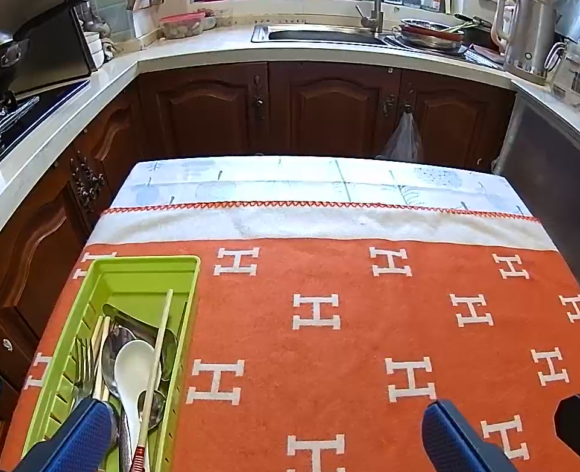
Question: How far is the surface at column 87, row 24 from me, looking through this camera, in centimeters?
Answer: about 89.3 centimeters

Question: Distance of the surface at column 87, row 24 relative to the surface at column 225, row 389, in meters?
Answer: about 1.152 meters

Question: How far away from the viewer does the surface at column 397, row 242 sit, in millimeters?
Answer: about 446 millimeters

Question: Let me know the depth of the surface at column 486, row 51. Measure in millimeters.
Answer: about 1132 millimeters

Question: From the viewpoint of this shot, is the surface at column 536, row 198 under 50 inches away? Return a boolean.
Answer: true

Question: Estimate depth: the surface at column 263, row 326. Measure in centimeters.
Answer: about 34.5 centimeters

